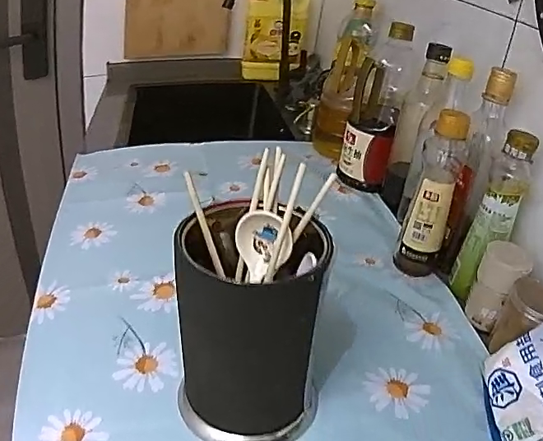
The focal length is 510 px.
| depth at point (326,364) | 45.9 centimetres |
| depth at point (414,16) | 77.7 centimetres |
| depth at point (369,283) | 57.2 centimetres |
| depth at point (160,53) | 122.9 centimetres |
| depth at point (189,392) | 39.1 centimetres |
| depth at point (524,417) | 37.6 centimetres |
